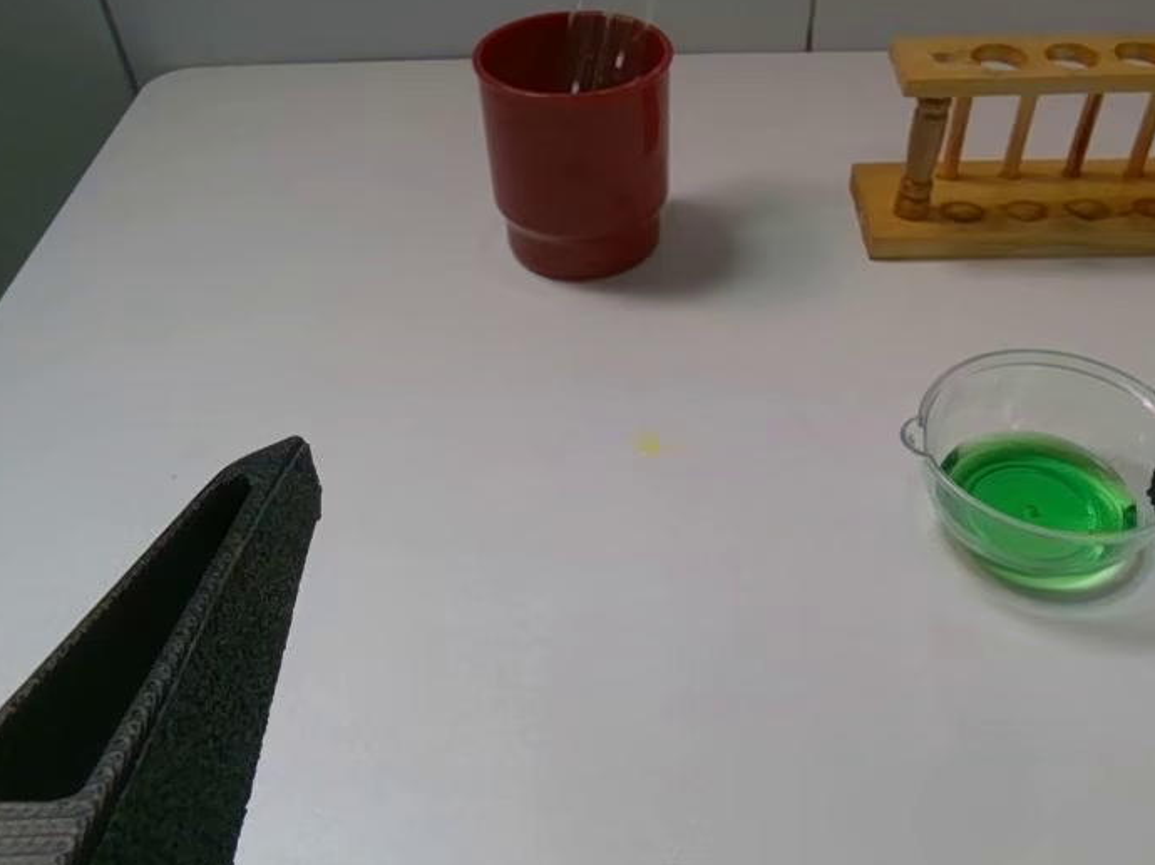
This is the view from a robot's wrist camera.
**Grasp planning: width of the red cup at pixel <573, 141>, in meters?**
~0.073 m

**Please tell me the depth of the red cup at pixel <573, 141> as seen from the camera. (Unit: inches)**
~16.8 in

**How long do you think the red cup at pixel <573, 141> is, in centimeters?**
~11.5 cm

